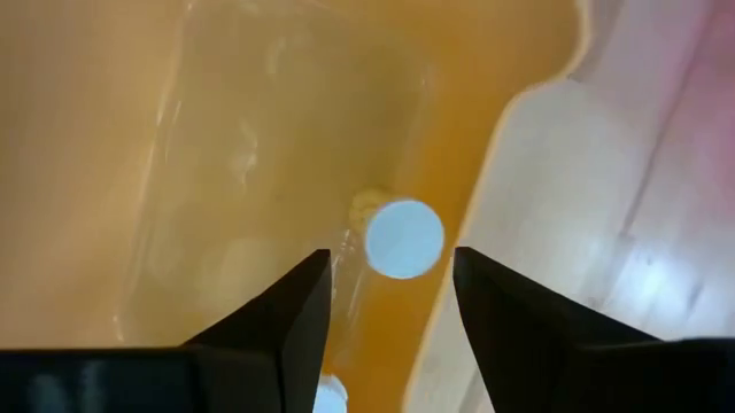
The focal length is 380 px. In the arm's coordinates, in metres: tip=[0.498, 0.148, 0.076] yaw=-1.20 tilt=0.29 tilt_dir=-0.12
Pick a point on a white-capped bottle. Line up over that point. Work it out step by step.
White-capped bottle: at (403, 239)
Where the gripper would land: (393, 256)
Error right in the picture ≈ 0.003 m
Error up in the picture ≈ 0.005 m
Picture right, in the arm's axes = (cos(yaw), sin(yaw)) = (cos(-1.20), sin(-1.20)) = (0.362, -0.932)
Picture up, in the arm's axes = (-sin(yaw), cos(yaw)) = (0.932, 0.362)
Move = error right × picture right + error up × picture up = 0.003 × (0.362, -0.932) + 0.005 × (0.932, 0.362) = (0.006, -0.001) m
New position = tip + move = (0.498, 0.148) + (0.006, -0.001) = (0.504, 0.147) m
Distance to move = √(0.006² + (-0.001)²) = 0.006 m
Lined up to begin with (within 0.02 m)? 0.006 < 0.02, so yes
